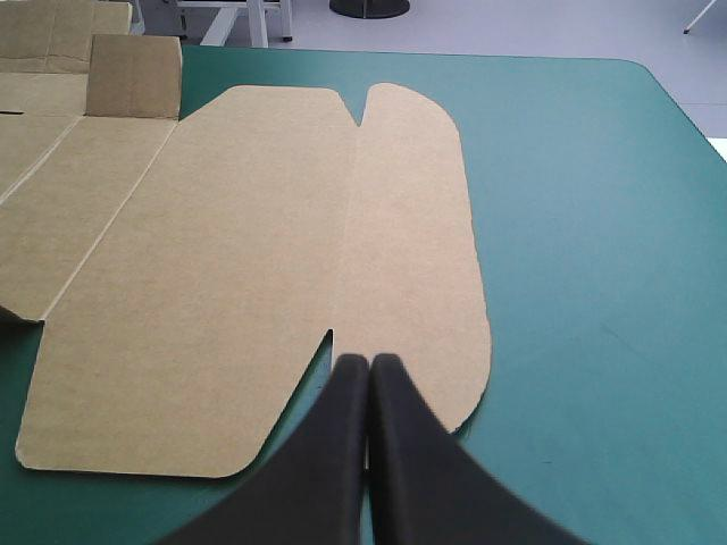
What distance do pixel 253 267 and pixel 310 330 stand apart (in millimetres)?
73

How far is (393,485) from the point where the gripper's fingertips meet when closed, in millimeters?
49

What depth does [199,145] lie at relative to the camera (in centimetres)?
51.4

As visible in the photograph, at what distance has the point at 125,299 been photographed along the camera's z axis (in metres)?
0.361

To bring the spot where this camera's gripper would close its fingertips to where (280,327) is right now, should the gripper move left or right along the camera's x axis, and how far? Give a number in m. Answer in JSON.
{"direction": "left", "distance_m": 0.052}

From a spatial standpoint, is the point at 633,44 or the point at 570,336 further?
the point at 633,44

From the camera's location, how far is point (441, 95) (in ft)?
2.040

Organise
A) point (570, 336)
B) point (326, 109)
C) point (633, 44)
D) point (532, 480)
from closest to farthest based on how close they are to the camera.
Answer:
1. point (532, 480)
2. point (570, 336)
3. point (326, 109)
4. point (633, 44)

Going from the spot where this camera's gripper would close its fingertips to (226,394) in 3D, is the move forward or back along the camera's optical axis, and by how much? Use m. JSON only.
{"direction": "forward", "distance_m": 0.186}

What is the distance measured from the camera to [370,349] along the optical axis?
33.7 cm

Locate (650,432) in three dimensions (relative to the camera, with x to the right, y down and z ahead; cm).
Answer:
(15.5, 10.0, 30.4)

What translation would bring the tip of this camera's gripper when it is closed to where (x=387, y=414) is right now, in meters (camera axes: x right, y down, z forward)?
(0.003, -0.004, -0.030)

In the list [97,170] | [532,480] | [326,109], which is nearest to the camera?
[532,480]

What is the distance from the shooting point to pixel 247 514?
0.210ft

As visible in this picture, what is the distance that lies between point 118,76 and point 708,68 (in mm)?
2945

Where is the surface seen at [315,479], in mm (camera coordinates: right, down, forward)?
(-6, 30, 73)

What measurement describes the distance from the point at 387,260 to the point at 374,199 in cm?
7.7

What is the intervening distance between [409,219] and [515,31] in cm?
291.7

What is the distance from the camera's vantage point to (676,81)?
2577 mm

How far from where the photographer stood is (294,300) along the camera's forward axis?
1.201 ft

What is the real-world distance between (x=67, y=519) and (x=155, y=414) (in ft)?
0.194

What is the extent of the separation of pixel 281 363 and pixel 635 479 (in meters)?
0.194

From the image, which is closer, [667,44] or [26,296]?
[26,296]

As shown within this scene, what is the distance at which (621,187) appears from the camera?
0.490m

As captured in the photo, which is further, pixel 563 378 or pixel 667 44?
pixel 667 44

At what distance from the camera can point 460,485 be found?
0.073 meters

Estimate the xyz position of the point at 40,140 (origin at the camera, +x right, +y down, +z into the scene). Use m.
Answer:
(-0.287, -0.095, 0.506)
